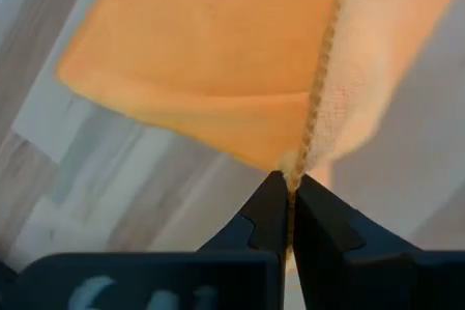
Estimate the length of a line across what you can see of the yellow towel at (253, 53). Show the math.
Real size ≈ 22.2 cm
Endpoints: (65, 53), (415, 53)
Size in the image = 415 − 65 = 350 px
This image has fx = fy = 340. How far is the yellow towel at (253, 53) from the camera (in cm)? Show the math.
Distance = focal length × real size ÷ size in the image = 340 × 22.2 ÷ 350 = 21.6 cm
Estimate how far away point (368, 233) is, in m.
0.064
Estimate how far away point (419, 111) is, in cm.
20.0
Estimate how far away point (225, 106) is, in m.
0.214
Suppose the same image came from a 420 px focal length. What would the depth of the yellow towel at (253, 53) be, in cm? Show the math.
Distance = focal length × real size ÷ size in the image = 420 × 22.2 ÷ 350 = 26.6 cm
